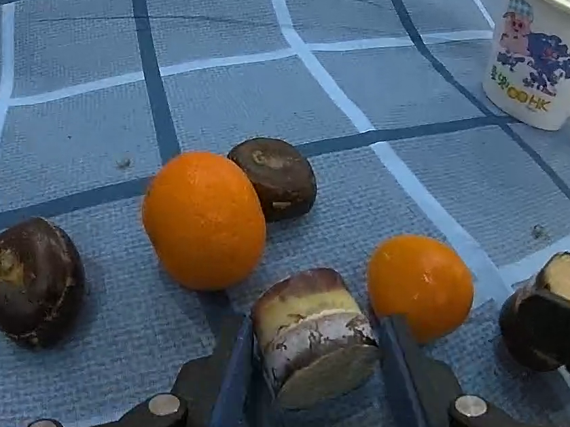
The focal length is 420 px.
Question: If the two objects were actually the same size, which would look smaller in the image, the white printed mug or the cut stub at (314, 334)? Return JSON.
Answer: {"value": "the white printed mug"}

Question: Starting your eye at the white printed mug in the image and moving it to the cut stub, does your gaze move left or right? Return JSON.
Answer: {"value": "left"}

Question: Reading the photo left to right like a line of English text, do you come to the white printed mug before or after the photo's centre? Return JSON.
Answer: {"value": "after"}

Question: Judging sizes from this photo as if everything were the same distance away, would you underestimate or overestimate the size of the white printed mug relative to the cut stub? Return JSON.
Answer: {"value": "underestimate"}

